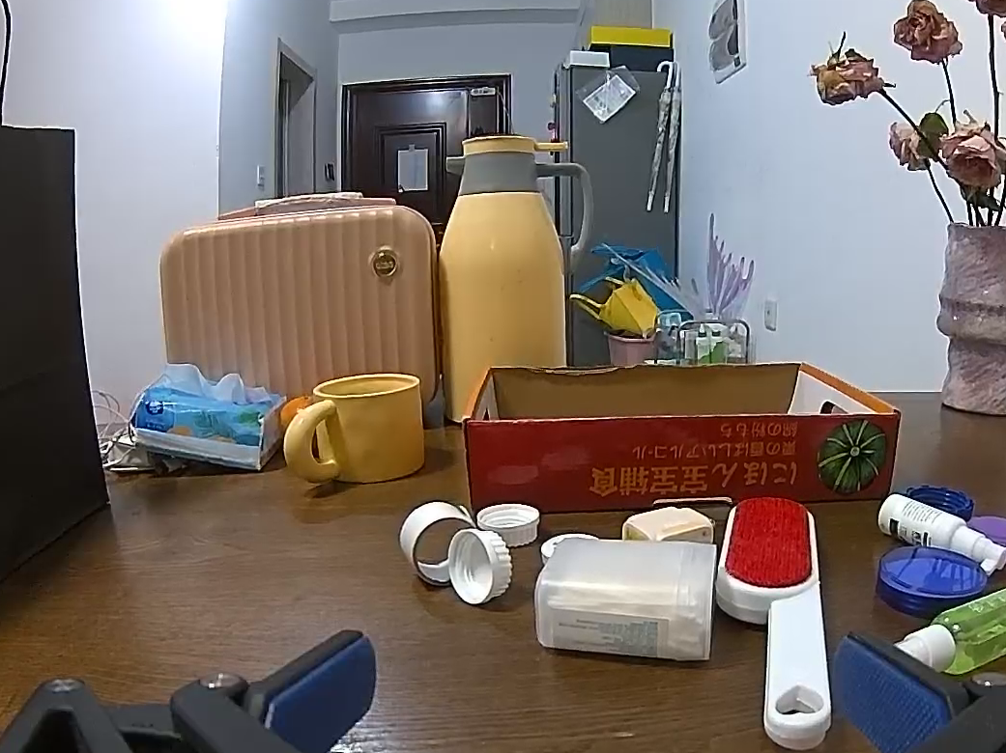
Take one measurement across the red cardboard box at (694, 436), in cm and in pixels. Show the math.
Real span ≈ 31.8 cm
Edge pixels: (466, 441), (897, 432)
Span in the image = √((897 - 466)² + (441 - 432)²) = 431 px
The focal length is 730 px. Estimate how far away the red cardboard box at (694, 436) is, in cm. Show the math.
Depth = focal length × real span / span in the image = 730 × 31.8 / 431 = 53.9 cm
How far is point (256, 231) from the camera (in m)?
0.648
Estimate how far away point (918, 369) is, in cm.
137.8
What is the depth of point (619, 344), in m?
3.022
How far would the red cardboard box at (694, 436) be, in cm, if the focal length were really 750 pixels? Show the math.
Depth = focal length × real span / span in the image = 750 × 31.8 / 431 = 55.3 cm
